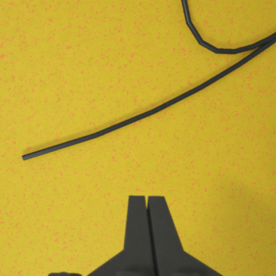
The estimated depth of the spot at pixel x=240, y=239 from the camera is 11 inches.
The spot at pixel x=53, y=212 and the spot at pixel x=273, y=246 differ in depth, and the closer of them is the spot at pixel x=53, y=212.
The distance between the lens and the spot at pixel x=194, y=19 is 9 inches.
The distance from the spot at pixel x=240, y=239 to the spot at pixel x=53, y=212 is 7 inches.
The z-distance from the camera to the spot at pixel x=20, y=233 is 9 inches.
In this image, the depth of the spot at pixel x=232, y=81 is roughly 10 inches.
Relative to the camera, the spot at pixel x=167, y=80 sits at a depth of 9 inches.
